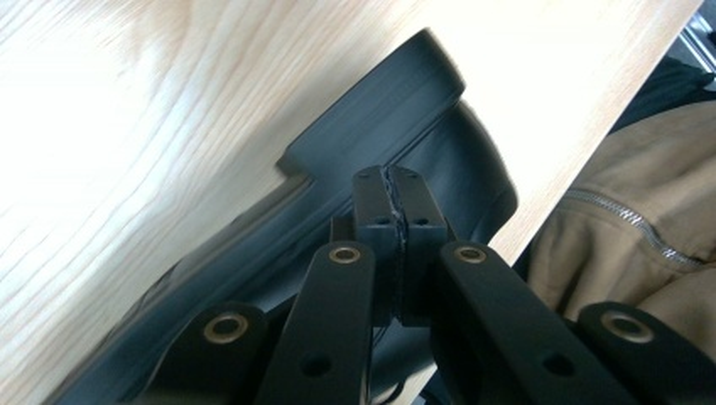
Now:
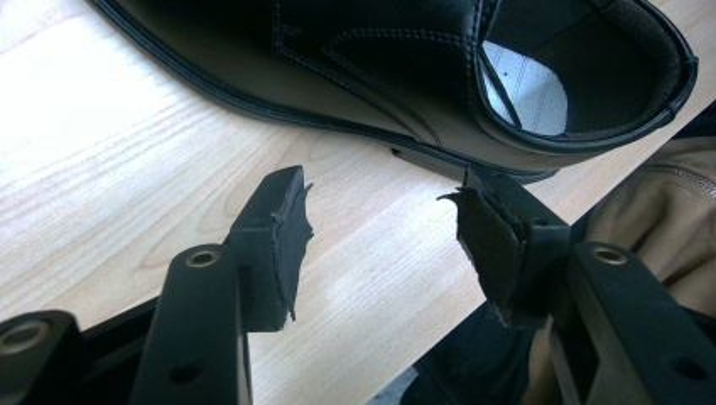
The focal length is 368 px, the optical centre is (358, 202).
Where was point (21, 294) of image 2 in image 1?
out of view
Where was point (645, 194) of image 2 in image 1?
[572, 230]
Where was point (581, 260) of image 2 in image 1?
on the gripper
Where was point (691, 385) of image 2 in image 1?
on the gripper
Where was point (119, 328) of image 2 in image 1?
on the gripper
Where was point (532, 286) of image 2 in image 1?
on the gripper
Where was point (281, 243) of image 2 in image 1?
on the gripper
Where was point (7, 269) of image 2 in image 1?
out of view
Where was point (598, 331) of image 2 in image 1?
on the gripper
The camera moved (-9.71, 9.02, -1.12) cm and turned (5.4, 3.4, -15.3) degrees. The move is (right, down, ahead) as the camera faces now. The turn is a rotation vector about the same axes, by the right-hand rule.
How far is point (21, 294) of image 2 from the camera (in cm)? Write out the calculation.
Same point in image 1: out of view, so can't triangulate
Depth by eye ≈ 16.5 cm
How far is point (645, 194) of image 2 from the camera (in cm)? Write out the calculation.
Same point in image 1: (572, 230)
Lens distortion: small
Without the rotation = (572, 230) rotated by (-5.4, -3.4, 15.3) degrees = (528, 316)
Parallax in y = 316 - 194 = 122 px
Pixels from centre = 316 - 202 = 114 px
Depth = (focal length × move down - pixels from centre × move ahead) / parallax = (368 × 9.02 - 114 × (-1.12)) / 122 = (3319.36 - (-127.68)) / 122 = 3447.04 / 122 = 28.3 cm
